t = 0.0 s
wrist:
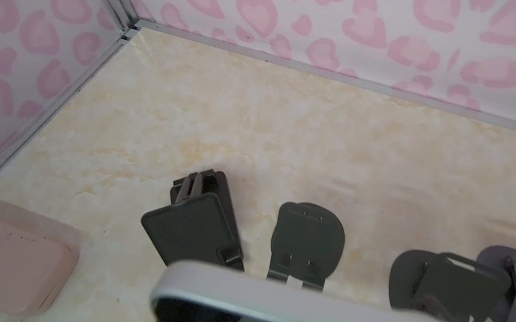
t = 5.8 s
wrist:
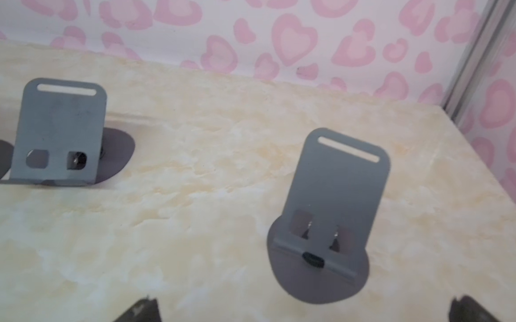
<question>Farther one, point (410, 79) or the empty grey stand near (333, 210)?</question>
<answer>point (410, 79)</answer>
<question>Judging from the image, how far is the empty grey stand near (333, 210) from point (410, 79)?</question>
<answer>39.6 cm</answer>
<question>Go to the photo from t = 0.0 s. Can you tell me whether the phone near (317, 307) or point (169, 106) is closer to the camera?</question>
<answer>the phone near (317, 307)</answer>
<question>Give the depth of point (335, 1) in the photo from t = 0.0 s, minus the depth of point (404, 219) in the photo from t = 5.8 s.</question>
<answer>12.3 cm</answer>
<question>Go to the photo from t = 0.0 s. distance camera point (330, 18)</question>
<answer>42.3 cm</answer>
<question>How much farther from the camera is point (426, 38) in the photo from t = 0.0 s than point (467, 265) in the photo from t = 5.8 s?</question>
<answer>13.1 cm</answer>
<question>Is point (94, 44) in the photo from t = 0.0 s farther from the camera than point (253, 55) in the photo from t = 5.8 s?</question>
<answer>yes</answer>
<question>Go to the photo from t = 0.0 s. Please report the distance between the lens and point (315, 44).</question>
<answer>47.4 cm</answer>
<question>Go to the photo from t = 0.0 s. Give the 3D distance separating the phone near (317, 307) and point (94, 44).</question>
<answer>68.5 cm</answer>
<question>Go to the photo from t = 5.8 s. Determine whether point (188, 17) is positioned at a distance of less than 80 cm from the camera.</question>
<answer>yes</answer>
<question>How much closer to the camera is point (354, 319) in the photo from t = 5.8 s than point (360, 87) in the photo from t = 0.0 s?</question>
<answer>24.2 cm</answer>
